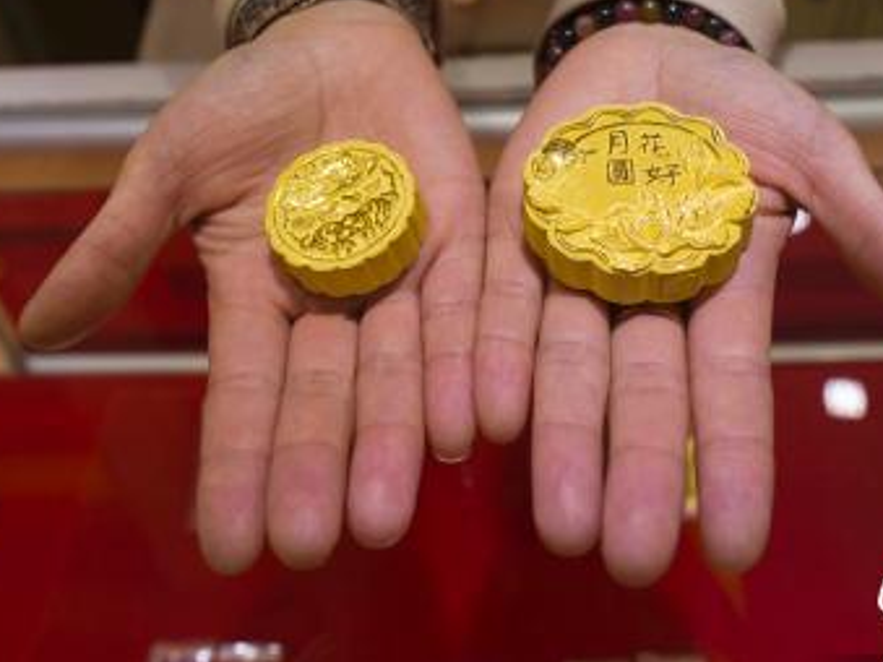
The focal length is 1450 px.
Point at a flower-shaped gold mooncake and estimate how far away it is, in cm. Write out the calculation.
Position in the image: (639, 204)
Endpoints: (524, 196), (754, 212)
Size in the image = √((754 - 524)² + (212 - 196)²) = 231 px
Real size ≈ 7.6 cm
Depth = focal length × real size / size in the image = 1450 × 7.6 / 231 = 47.7 cm
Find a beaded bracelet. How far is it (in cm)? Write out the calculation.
Position in the image: (631, 14)
Endpoints: (543, 37), (725, 19)
Size in the image = √((725 - 543)² + (37 - 19)²) = 183 px
Real size ≈ 6.7 cm
Depth = focal length × real size / size in the image = 1450 × 6.7 / 183 = 53.1 cm
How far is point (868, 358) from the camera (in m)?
0.58
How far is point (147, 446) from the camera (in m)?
0.58
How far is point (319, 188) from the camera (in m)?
0.50
